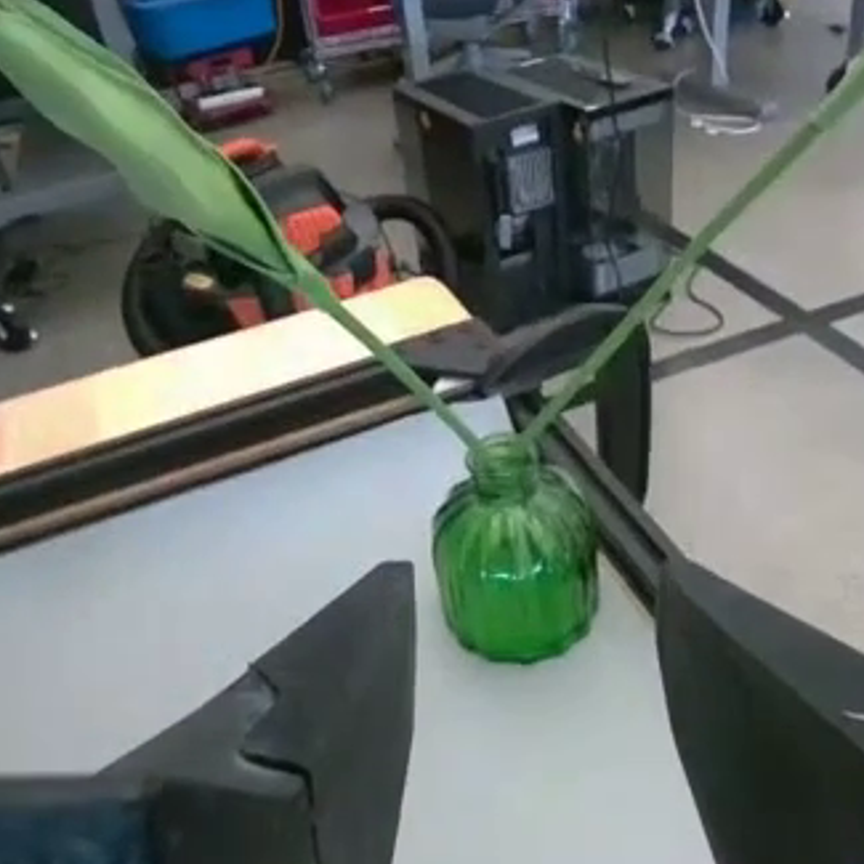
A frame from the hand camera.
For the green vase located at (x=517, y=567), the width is 63 millimeters.
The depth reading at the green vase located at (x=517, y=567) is 317 millimeters.
